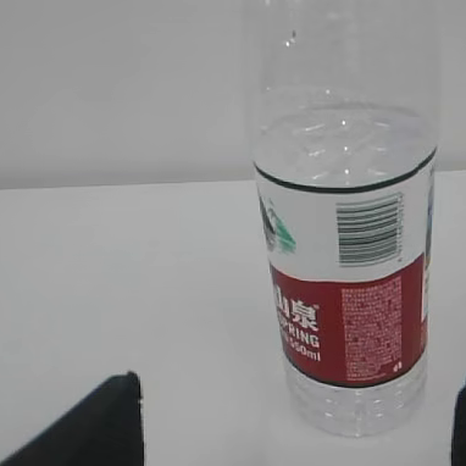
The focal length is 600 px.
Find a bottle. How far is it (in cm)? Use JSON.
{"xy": [343, 96], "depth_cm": 18.0}
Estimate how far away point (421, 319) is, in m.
0.240
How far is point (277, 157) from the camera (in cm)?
19.2
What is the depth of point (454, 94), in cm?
42.2
